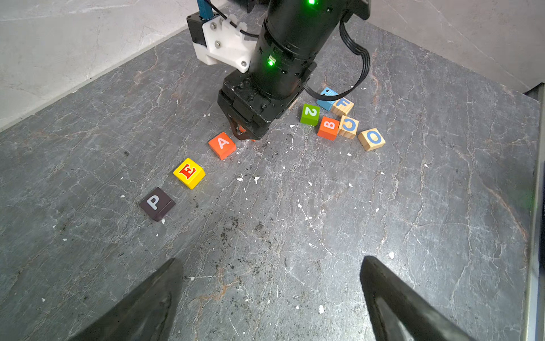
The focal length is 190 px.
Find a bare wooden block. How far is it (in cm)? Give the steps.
Location: (371, 140)
Edge pixels: (366, 130), (376, 148)
Span in pixels = √((376 − 366)² + (148 − 130)²) = 21 px
Physical span ≈ 3.3 cm
Depth = focal length × physical span / span in pixels = 190 × 3.3 / 21 = 29.9 cm
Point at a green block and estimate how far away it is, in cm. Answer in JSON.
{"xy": [311, 110], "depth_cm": 33.0}
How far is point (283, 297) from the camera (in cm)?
22.1
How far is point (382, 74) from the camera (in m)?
0.410
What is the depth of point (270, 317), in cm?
21.2
